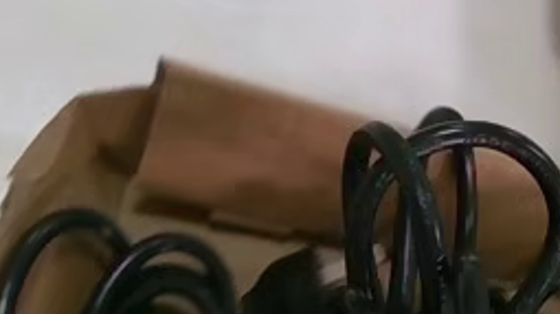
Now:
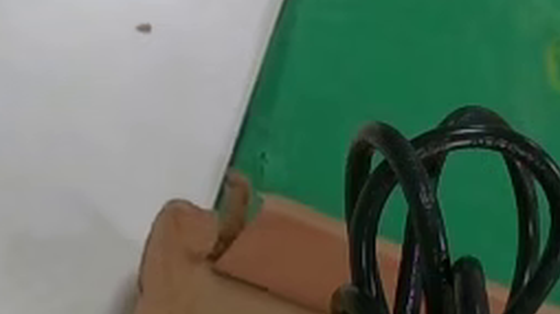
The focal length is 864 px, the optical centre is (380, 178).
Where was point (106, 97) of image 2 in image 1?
out of view
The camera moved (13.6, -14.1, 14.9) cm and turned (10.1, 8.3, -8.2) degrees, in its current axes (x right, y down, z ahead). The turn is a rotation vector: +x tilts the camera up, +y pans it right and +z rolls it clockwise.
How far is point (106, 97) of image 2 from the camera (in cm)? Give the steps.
In image 1: out of view, so can't triangulate
Depth: about 36.5 cm
